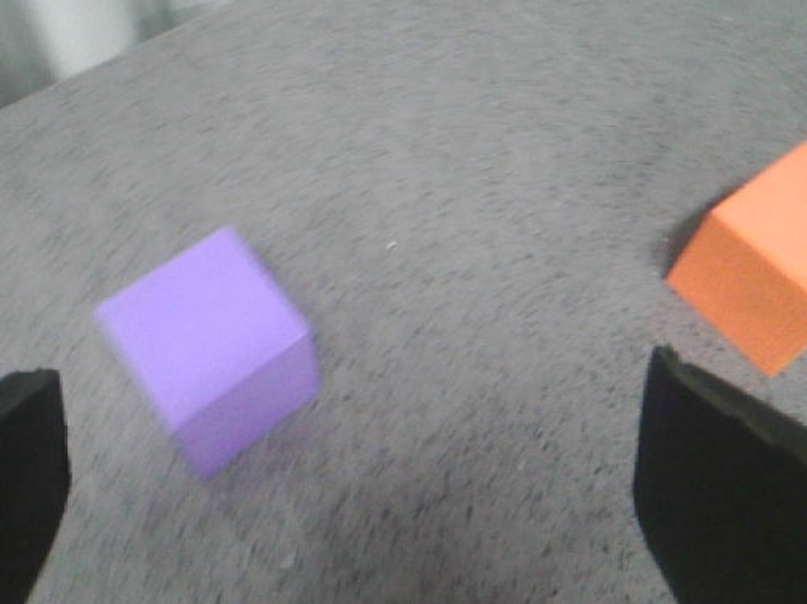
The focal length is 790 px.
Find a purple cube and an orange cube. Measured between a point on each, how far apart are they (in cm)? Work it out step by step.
Purple cube: at (216, 344), depth ≈ 29.7 cm
Orange cube: at (770, 267), depth ≈ 30.9 cm
Difference across the image ≈ 21.6 cm
Depth difference = 30.9 - 29.7 = 1.2 cm
Total distance = √(difference across the image² + depth difference²) = √(21.6² + 1.2²) = 21.6 cm
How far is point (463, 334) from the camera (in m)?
0.360
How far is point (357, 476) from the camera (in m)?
0.327
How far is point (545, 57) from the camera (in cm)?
45.1
